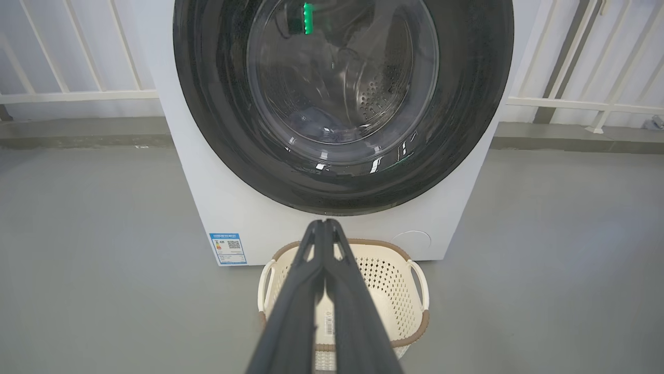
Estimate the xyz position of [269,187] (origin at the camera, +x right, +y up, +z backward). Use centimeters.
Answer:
(-10.8, -1.2, -44.5)

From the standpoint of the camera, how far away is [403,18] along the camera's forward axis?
0.344 m

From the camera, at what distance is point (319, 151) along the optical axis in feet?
1.497

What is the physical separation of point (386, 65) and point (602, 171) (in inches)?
49.20

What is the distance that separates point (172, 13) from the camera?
33.4cm

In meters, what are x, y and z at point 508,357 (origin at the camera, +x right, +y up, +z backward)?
(0.330, -0.328, -0.451)

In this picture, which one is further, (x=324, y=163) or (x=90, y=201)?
(x=90, y=201)

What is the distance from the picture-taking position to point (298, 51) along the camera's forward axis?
0.381 metres

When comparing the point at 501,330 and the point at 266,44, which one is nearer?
the point at 266,44

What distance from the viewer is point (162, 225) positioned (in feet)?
2.324

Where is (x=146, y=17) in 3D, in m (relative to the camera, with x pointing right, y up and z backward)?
(-0.254, 0.224, -0.334)

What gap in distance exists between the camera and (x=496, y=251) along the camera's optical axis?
67.9 cm

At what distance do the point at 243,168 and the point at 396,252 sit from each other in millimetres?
334

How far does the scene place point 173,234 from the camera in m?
0.685

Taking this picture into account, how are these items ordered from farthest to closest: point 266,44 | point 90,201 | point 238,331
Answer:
point 90,201, point 238,331, point 266,44

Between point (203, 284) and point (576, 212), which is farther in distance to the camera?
point (576, 212)

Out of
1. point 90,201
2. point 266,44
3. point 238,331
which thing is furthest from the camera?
point 90,201

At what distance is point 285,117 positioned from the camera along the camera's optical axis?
42.9 centimetres

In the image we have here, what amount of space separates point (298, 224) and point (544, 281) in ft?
2.010

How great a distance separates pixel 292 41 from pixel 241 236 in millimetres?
395

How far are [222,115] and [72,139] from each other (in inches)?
41.80

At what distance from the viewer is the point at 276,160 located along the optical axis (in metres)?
0.436

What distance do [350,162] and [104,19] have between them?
106.6cm
